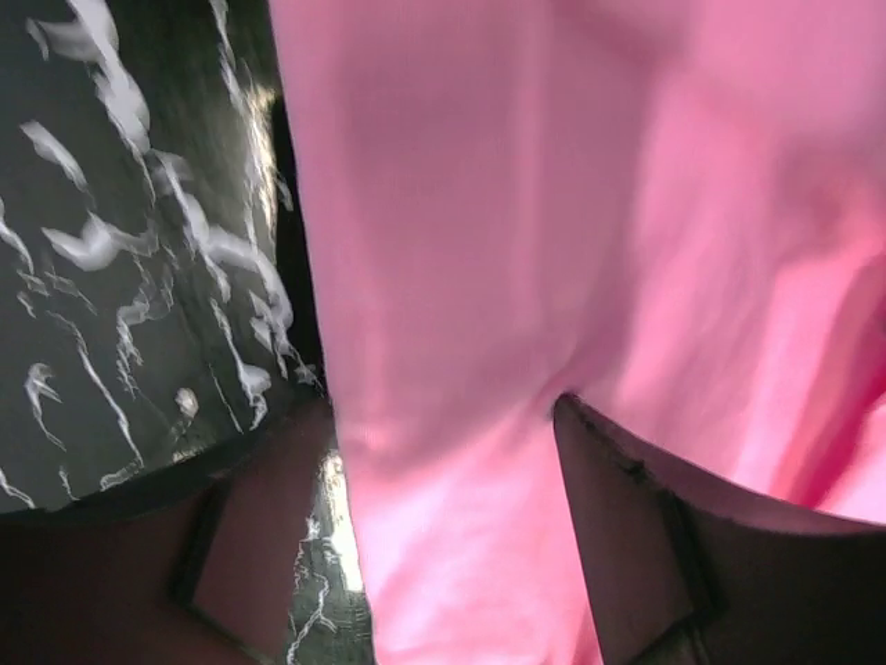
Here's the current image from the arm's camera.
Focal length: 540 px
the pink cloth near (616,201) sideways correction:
Right: 4.0 centimetres
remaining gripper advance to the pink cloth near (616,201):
2.0 centimetres
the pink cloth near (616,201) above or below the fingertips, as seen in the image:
Above
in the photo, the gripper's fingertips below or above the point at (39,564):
Above
